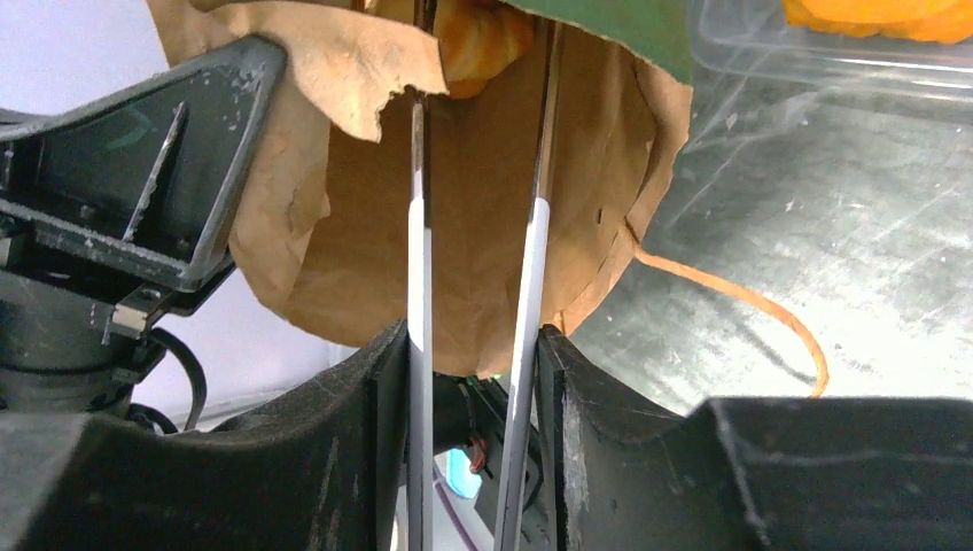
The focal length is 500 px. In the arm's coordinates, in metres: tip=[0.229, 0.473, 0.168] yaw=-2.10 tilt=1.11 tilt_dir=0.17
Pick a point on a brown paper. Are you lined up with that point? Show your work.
Brown paper: at (335, 287)
Going straight down, the gripper lands at: (735, 290)
Offset right in the image ~ -0.108 m
Offset up in the image ~ 0.003 m
Image right, in the arm's axes = (cos(yaw), sin(yaw)) = (cos(-2.10), sin(-2.10)) = (-0.505, -0.863)
Image up, in the arm's axes = (-sin(yaw), cos(yaw)) = (0.863, -0.505)
Move = offset right * image right + offset up * image up = -0.108 * (-0.505, -0.863) + 0.003 * (0.863, -0.505) = (0.057, 0.092) m
Target = tip + move = (0.229, 0.473) + (0.057, 0.092) = (0.286, 0.565) m
Distance to move = sqrt(0.057**2 + 0.092**2) = 0.108 m
Lined up (within 0.02 m)? 0.108 >= 0.02, so no
